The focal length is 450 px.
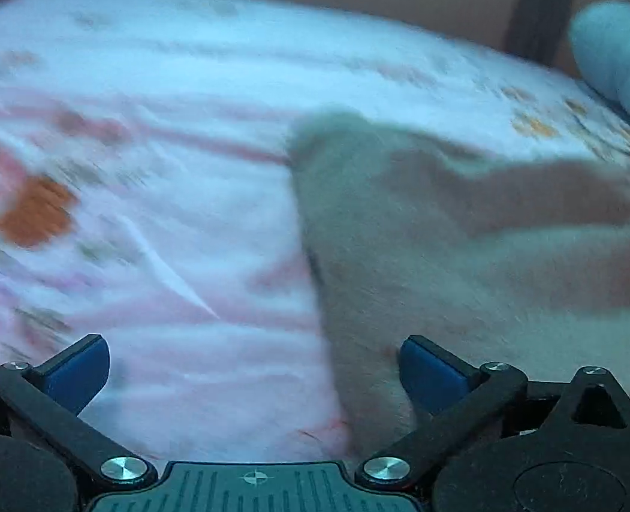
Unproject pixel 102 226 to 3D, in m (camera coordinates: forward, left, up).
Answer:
(0.224, 0.114, 0.016)

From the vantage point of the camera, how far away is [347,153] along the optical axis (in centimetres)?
25.0

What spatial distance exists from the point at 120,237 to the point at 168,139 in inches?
4.44

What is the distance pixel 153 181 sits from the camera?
263 mm

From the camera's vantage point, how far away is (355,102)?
1.410 ft

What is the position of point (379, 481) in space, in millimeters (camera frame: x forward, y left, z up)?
(64, -11, -35)

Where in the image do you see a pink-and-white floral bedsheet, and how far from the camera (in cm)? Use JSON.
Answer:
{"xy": [135, 105], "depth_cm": 33.7}

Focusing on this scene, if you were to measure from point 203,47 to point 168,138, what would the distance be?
265 mm

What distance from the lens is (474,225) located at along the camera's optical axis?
0.234 metres

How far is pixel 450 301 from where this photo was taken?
0.186 metres

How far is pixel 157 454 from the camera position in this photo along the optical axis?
0.136 meters

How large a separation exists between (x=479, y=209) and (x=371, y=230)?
0.247 ft

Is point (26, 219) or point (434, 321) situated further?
point (26, 219)

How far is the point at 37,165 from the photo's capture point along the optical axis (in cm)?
25.0

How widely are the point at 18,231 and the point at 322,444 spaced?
0.620ft

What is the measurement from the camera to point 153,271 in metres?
0.206

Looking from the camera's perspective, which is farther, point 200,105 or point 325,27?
point 325,27

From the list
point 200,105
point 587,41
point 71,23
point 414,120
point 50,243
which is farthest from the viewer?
point 587,41
